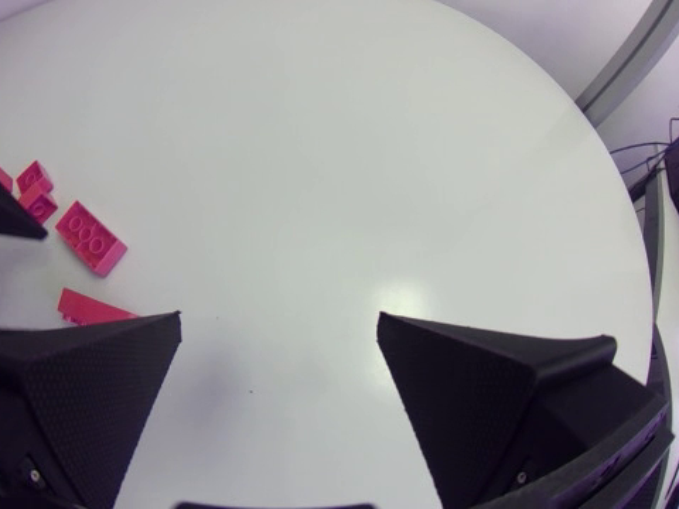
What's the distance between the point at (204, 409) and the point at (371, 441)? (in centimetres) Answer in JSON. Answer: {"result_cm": 12.5}
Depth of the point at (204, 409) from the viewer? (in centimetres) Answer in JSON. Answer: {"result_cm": 19.5}
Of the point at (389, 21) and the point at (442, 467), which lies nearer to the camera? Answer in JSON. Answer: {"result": "point at (442, 467)"}
